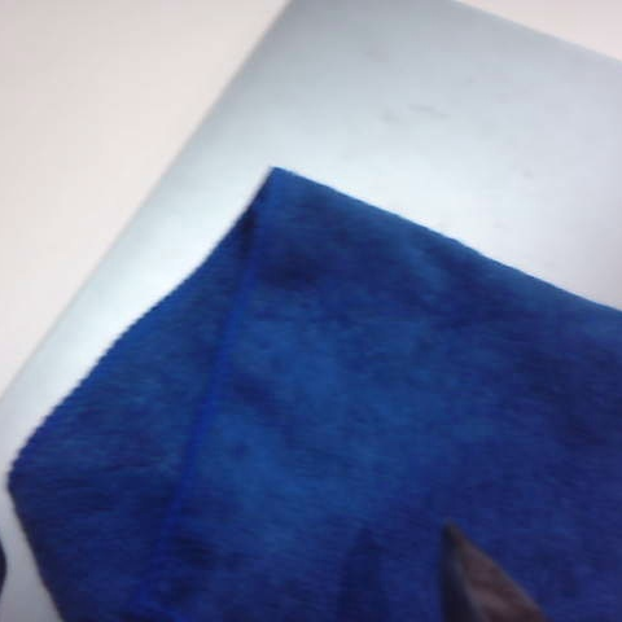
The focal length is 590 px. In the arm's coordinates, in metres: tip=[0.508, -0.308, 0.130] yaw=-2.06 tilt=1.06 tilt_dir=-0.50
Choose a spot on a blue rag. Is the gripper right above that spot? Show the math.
Blue rag: at (351, 385)
Spot straight below the gripper: (225, 585)
Error right in the picture ≈ 0.031 m
Error up in the picture ≈ 0.050 m
Picture right, in the arm's axes = (cos(yaw), sin(yaw)) = (cos(-2.06), sin(-2.06)) = (-0.470, -0.883)
Picture up, in the arm's axes = (-sin(yaw), cos(yaw)) = (0.883, -0.470)
Move = error right × picture right + error up × picture up = 0.031 × (-0.470, -0.883) + 0.050 × (0.883, -0.470) = (0.030, -0.051) m
Goal = tip + move = (0.508, -0.308) + (0.030, -0.051) = (0.538, -0.359) m
Distance to move = √(0.030² + (-0.051)²) = 0.059 m
Lined up (within 0.02 m)? 0.059 ≥ 0.02, so no
